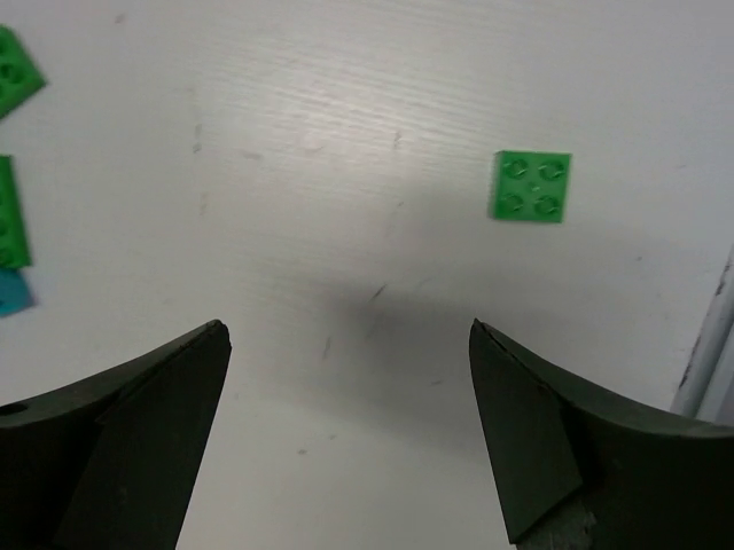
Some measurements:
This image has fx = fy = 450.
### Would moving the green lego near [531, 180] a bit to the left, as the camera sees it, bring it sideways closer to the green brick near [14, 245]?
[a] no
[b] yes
b

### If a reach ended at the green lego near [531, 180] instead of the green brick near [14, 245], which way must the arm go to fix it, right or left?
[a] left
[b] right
a

